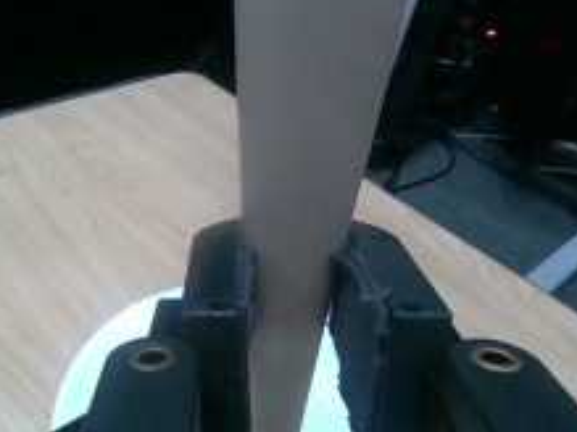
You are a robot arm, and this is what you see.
Input: Which one is deeper in the image, the surface at (156, 351) or the surface at (544, 38)?
Output: the surface at (544, 38)
Input: In this image, which is closer: the surface at (90, 46) or the surface at (259, 6)?
Output: the surface at (259, 6)
Input: How far is the surface at (283, 243) from me, looking through this camera (inches)?
Output: 3.6 inches
Input: Quick one: depth of the surface at (277, 312) (inches)?
Output: 3.8 inches
Input: Estimate how far from the lens the surface at (248, 130) is. Give it in inches.
Output: 3.2 inches
Input: Compute the norm of the vector from the surface at (544, 38) to the surface at (283, 243). Give it in inches.
Output: 77.0 inches
